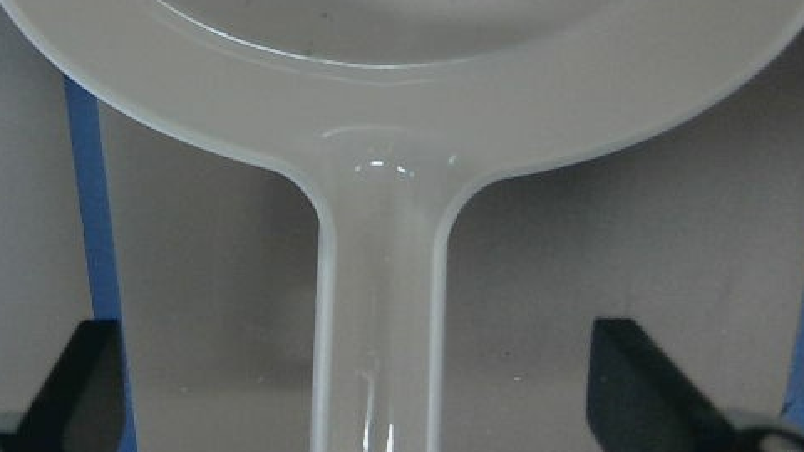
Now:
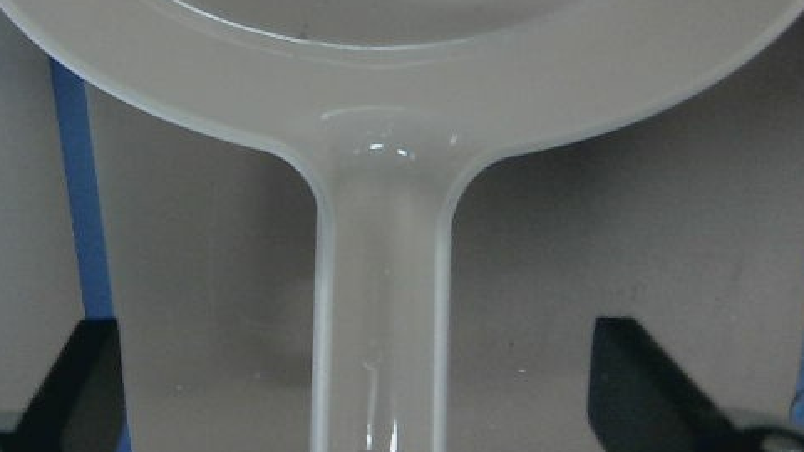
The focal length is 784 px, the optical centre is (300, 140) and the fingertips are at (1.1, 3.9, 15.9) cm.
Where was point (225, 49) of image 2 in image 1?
[233, 66]
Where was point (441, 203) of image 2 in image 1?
[438, 220]
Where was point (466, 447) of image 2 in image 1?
[461, 451]
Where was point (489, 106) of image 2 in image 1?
[488, 126]
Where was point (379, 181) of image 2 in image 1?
[379, 198]
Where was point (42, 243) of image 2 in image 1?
[53, 247]
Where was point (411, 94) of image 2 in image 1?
[412, 113]
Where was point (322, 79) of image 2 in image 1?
[326, 97]
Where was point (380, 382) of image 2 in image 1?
[377, 390]
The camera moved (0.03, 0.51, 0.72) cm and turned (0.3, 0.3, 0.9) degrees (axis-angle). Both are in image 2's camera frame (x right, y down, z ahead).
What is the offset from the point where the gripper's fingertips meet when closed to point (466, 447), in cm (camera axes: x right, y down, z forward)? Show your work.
Same point in image 1: (461, 451)
Lens distortion: small
With the camera's turn undone = (461, 451) rotated by (-0.3, -0.3, -0.9) degrees = (462, 453)
Shift in y = 453 - 447 = 6 px, too small to triangulate
Depth ~ 27.3 cm
Right of the camera = (x - centre x) * depth / focal length = (466 - 300) * 27.3 / 784 = 5.8 cm
Down from the camera = (y - centre y) * depth / focal length = (447 - 140) * 27.3 / 784 = 10.7 cm
From the fingertips = (right, down, depth) - fingertips = (5.8, 10.7, 27.3) - (1.1, 3.9, 15.9) = (4.7, 6.8, 11.4) cm
Between the fingers? no
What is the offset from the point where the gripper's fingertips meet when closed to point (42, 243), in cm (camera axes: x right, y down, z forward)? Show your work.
Same point in image 1: (53, 247)
Lens distortion: small
With the camera's turn undone = (53, 247) rotated by (-0.3, -0.3, -0.9) degrees = (50, 255)
Shift in y = 255 - 243 = 12 px
Pixels from centre = 255 - 140 = 115 px
Depth = (focal length * move down - pixels from centre * move ahead) / shift = (784 * 0.51 - 115 * 0.72) / 12 = (399.84 - 82.8) / 12 = 317.04 / 12 = 26.4 cm
Right of the camera = (x - centre x) * depth / focal length = (42 - 300) * 26.4 / 784 = -8.7 cm
Down from the camera = (y - centre y) * depth / focal length = (243 - 140) * 26.4 / 784 = 3.5 cm
From the fingertips = (right, down, depth) - fingertips = (-8.7, 3.5, 26.4) - (1.1, 3.9, 15.9) = (-9.8, -0.4, 10.5) cm
Between the fingers? no
